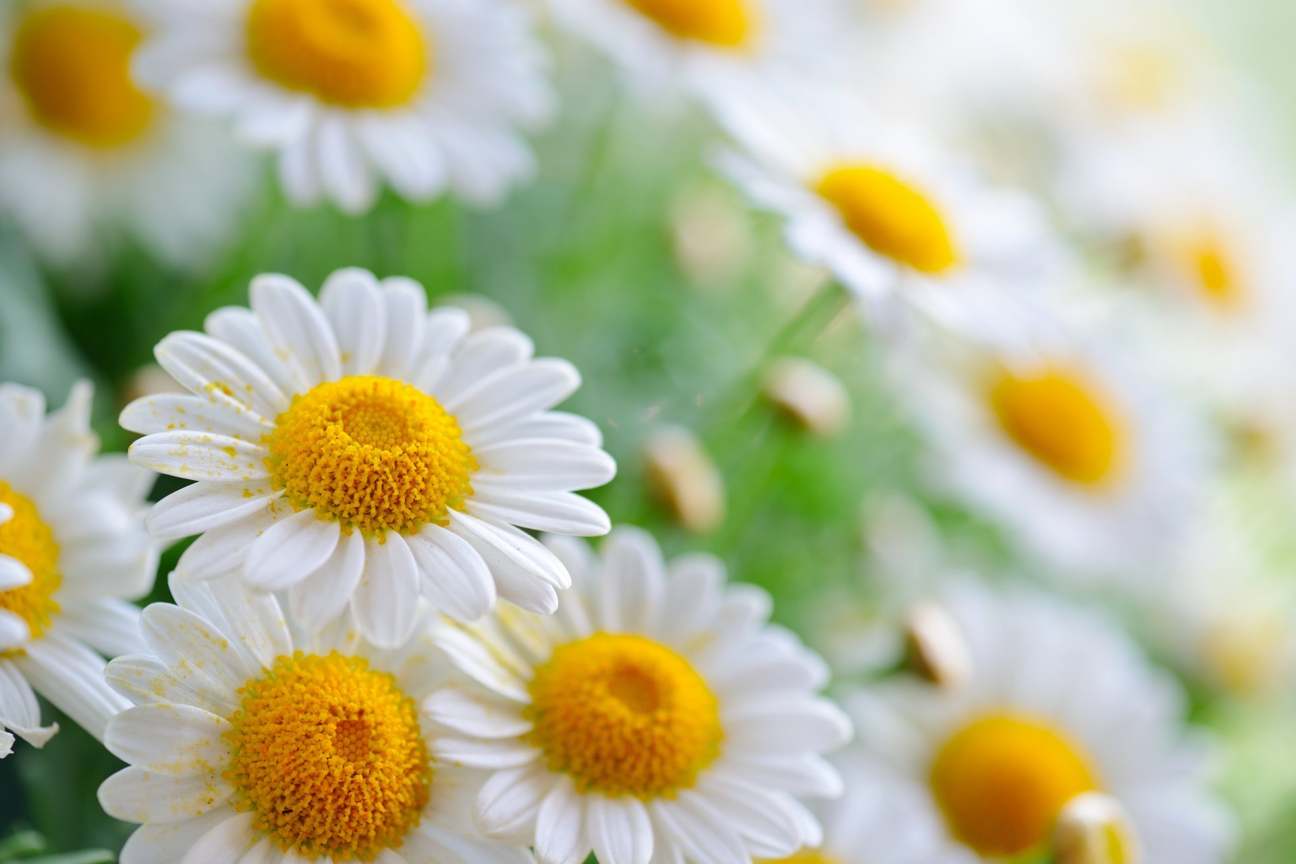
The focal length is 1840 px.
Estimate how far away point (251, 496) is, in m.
0.141
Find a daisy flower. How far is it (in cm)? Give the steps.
Pixel: (371, 456)
Endpoints: (129, 406), (604, 514)
Size in pixels = sqrt((604 - 129)^2 + (514 - 406)^2) = 487 px
Actual size: about 3.8 cm
Distance = focal length * actual size / size in pixels = 1840 * 3.8 / 487 = 14.4 cm
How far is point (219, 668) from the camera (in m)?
0.140
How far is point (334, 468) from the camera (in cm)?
14.2
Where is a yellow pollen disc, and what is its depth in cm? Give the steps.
Pixel: (370, 456)
Endpoints: (268, 436), (470, 472)
Size in pixels = sqrt((470 - 268)^2 + (472 - 436)^2) = 205 px
Actual size: about 1.6 cm
Distance = focal length * actual size / size in pixels = 1840 * 1.6 / 205 = 14.4 cm
